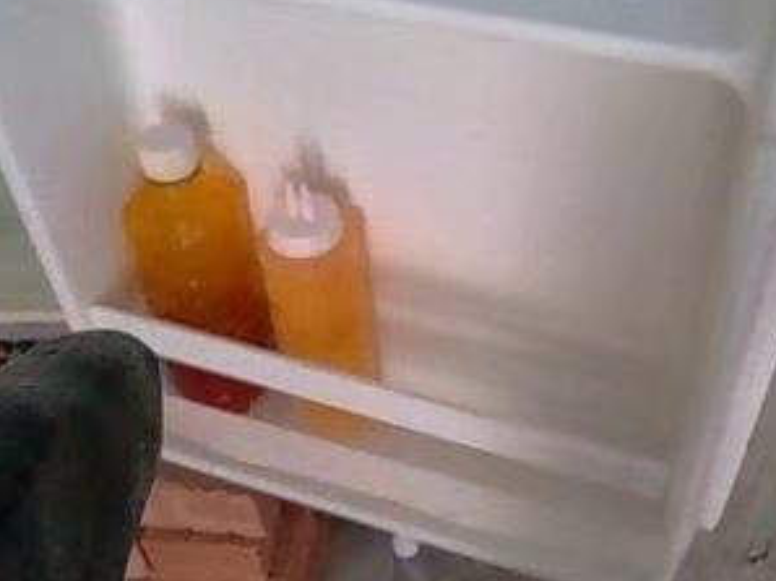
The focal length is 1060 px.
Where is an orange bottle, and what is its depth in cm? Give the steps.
Position in the image: (313, 248)
Opposite edges: (267, 287), (368, 275)
Size in the image = √((368 - 267)² + (287 - 275)²) = 102 px
Physical size ≈ 5.3 cm
Depth = focal length · physical size / size in the image = 1060 · 5.3 / 102 = 55.1 cm
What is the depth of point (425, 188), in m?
0.53
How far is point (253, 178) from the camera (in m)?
0.56
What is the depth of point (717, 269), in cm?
44.0
